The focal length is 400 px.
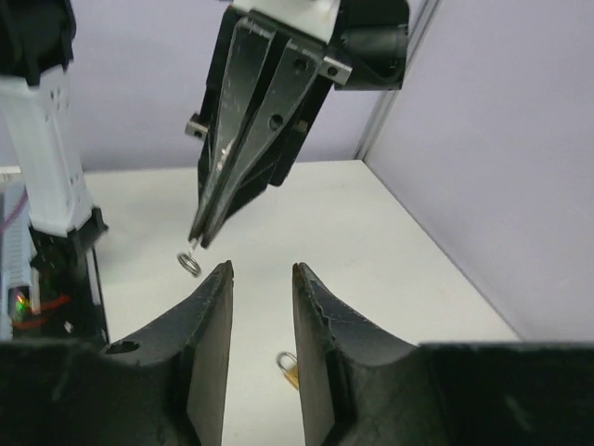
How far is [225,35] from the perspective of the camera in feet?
0.739

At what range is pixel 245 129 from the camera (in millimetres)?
225

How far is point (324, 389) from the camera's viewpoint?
3.48 inches

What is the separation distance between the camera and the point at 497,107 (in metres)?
0.806

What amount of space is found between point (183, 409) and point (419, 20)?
3.281 ft

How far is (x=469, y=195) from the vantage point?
34.65 inches

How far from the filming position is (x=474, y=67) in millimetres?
835

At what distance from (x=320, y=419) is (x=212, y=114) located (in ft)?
0.710

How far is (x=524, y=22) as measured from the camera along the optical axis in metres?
0.743

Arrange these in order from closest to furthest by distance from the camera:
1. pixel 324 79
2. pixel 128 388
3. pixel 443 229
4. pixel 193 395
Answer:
pixel 128 388 → pixel 193 395 → pixel 324 79 → pixel 443 229

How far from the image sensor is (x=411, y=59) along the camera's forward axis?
3.149ft

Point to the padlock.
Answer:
(290, 369)

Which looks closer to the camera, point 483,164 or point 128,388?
point 128,388

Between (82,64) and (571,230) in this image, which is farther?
(571,230)

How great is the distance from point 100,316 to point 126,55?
45.7 cm

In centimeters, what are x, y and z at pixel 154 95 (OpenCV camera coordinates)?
(-28.1, -25.1, 77.0)

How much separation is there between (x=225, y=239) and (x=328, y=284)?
0.207 m

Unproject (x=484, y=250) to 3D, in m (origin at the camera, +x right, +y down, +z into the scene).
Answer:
(0.387, 0.057, 0.864)
